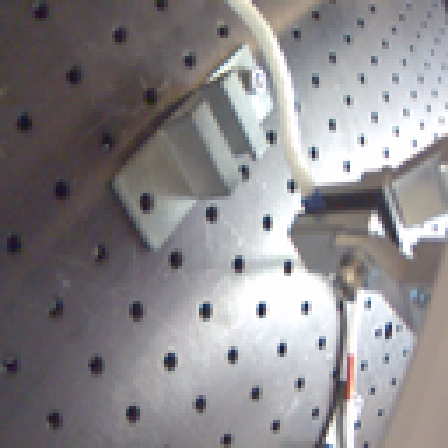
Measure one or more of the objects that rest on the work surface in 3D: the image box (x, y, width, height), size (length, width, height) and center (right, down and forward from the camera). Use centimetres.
- grey metal bracket: [112, 49, 161, 203]; [8.8, 3.1, 2.8]; [-0.4, -3.0, 15.6] cm

